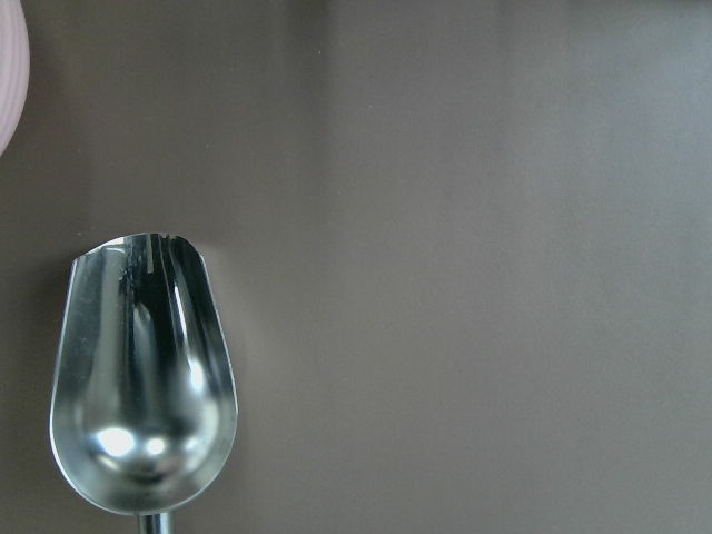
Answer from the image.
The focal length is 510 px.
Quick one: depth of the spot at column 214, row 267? Roughly 0.301 meters from the viewpoint.
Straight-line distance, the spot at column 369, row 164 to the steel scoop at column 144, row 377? Around 0.174 meters, point to point.
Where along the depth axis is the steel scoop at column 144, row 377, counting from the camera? That's 0.281 meters.
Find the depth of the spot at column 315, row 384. About 0.314 meters.
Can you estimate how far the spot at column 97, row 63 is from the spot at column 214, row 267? They're about 0.129 meters apart.
